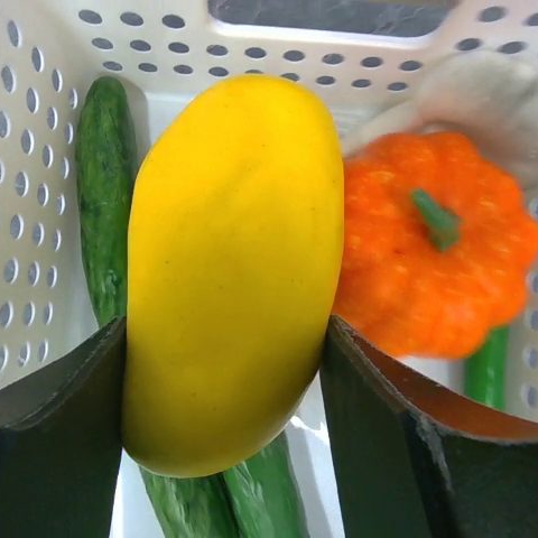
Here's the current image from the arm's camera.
Operator: If the yellow squash and the cucumber were accidentally swapped, on which side of the yellow squash would the cucumber then be, left or right?
(A) right
(B) left
Robot: (A)
Operator: Suppose the picture is spun 180°: on which side of the pumpkin does the cucumber land, right or left?
(A) right
(B) left
Robot: (A)
Operator: Would a person facing the camera see the pumpkin to the left of the yellow squash?
(A) no
(B) yes
Robot: (B)
